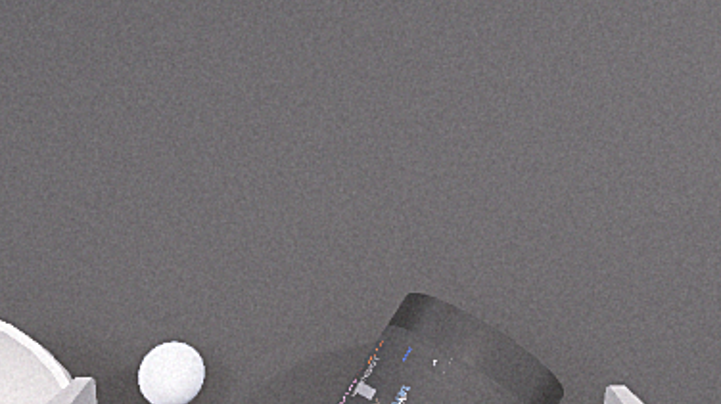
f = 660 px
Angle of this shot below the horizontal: 70 degrees
